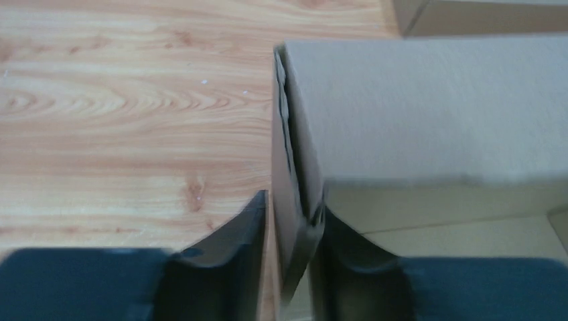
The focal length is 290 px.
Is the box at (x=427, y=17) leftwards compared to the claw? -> No
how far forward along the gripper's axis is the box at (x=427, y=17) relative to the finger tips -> It's 235 mm.
